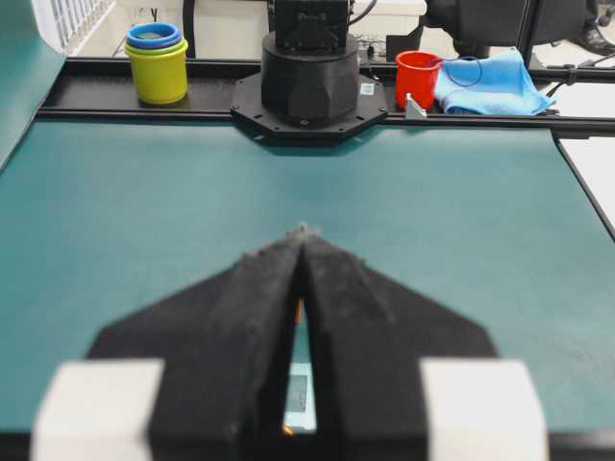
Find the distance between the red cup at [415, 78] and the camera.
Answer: 81 centimetres.
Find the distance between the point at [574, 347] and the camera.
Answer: 49 centimetres.
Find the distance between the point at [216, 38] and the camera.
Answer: 195 centimetres.
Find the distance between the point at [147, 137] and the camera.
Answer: 80 centimetres.
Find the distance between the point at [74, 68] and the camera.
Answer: 95 centimetres.
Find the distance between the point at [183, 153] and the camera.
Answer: 76 centimetres.
